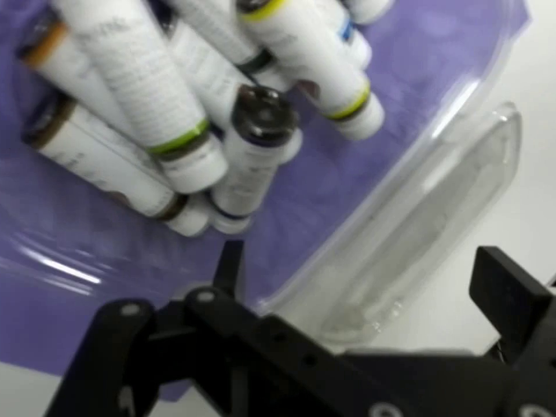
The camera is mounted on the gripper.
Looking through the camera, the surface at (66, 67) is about 14 centimeters away.
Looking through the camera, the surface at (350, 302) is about 32 centimeters away.
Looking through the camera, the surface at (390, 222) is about 30 centimeters away.
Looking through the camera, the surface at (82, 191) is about 19 centimeters away.
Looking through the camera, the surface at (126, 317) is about 10 centimeters away.
